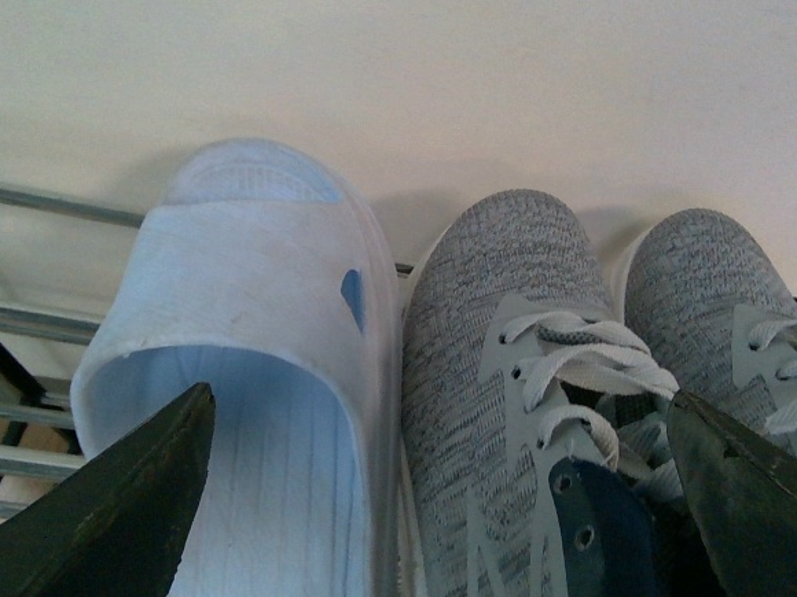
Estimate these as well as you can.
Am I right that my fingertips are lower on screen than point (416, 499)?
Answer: No.
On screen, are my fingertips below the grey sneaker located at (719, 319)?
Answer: Yes.
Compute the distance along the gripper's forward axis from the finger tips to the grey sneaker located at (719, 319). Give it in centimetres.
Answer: 9.8 centimeters.
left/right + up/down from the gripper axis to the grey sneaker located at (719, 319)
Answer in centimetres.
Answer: 11.6 centimeters to the right, 4.8 centimeters down.
